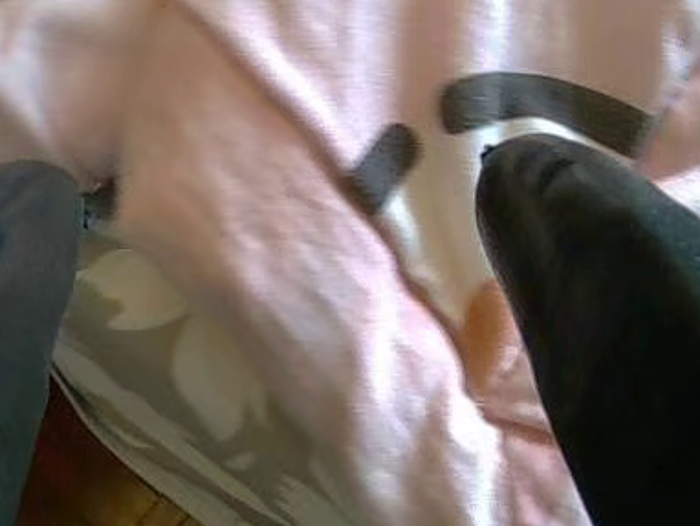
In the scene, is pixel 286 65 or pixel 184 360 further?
pixel 184 360

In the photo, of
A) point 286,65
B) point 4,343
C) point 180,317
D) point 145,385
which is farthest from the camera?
point 145,385

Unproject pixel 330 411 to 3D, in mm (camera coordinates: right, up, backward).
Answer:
(-5, -31, -156)

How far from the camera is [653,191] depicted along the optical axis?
0.078m

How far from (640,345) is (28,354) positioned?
0.060m

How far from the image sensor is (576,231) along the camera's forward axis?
80 millimetres

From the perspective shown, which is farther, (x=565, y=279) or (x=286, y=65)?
(x=286, y=65)

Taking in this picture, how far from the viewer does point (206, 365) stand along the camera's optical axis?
197mm

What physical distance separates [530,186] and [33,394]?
63 millimetres

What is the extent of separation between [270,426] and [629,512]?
0.131 m

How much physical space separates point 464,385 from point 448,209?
3.7cm

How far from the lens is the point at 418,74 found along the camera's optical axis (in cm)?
15.3

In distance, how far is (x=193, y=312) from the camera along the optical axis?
0.618ft

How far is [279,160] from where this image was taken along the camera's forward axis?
0.150m

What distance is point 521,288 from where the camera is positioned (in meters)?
0.094

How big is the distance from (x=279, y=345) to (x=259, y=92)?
0.054 meters

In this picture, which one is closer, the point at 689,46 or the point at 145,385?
the point at 689,46

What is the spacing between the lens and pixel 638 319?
0.229 feet

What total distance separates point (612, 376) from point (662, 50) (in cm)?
11.0

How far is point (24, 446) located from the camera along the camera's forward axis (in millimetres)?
75

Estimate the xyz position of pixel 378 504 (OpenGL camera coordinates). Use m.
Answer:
(0.006, -0.051, -0.158)

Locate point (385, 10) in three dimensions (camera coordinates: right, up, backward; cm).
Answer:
(0.7, 5.2, -15.1)

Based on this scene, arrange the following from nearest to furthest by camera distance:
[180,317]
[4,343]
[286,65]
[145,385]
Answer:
[4,343], [286,65], [180,317], [145,385]
